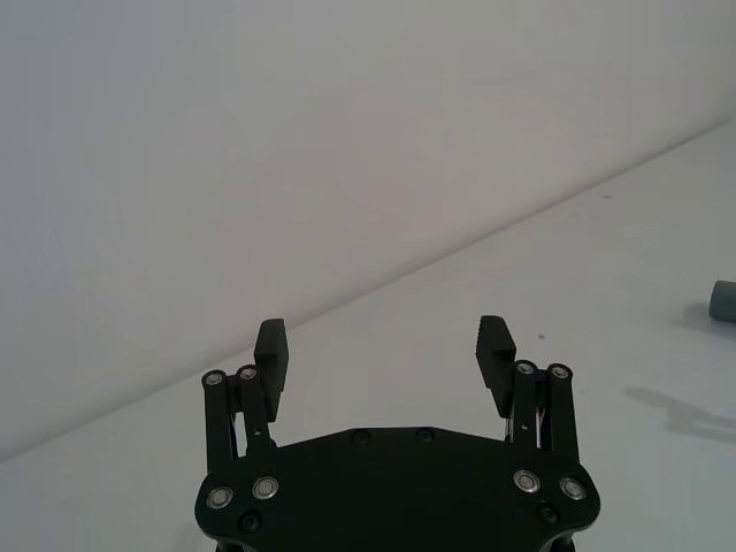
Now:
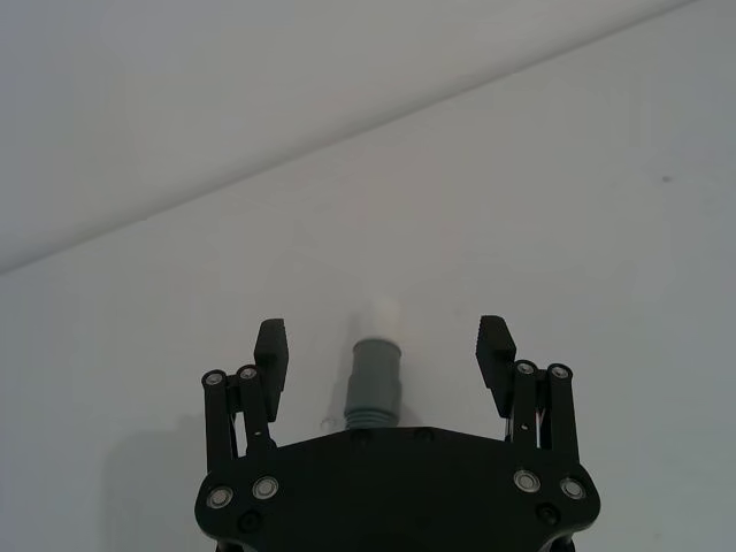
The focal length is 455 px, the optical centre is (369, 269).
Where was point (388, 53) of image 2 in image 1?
[330, 254]
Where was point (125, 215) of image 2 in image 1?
[104, 400]
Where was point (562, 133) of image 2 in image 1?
[473, 303]
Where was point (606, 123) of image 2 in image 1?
[506, 292]
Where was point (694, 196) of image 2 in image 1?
[578, 341]
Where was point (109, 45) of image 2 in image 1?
[112, 263]
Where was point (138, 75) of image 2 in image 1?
[131, 282]
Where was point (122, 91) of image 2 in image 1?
[117, 295]
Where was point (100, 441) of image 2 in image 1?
out of view
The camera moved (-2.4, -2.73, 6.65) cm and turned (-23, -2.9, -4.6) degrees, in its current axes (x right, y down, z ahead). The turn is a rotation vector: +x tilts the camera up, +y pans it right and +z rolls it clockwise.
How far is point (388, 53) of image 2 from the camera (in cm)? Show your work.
Match in image 1: (330, 254)
Lens distortion: small
Corrected for the turn = (330, 254) rotated by (23, 2.9, 4.6) degrees = (360, 56)
Shift in x = 360 − 388 = -28 px
Pixels from centre = 360 − 369 = -9 px
Depth = (focal length × move right − pixels from centre × move ahead) ÷ shift = (455 × (-2.4) − (-9) × 6.65) ÷ (-28) = (-1092 − (-59.85)) ÷ (-28) = -1032.15 ÷ (-28) = 36.9 cm
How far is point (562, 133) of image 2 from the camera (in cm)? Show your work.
Match in image 1: (473, 303)
Lens distortion: small
Corrected for the turn = (473, 303) rotated by (23, 2.9, 4.6) degrees = (508, 124)
Shift in x = 508 − 562 = -54 px
Pixels from centre = 508 − 369 = 139 px
Depth = (focal length × move right − pixels from centre × move ahead) ÷ shift = (455 × (-2.4) − 139 × 6.65) ÷ (-54) = (-1092 − 924.35) ÷ (-54) = -2016.35 ÷ (-54) = 37.3 cm
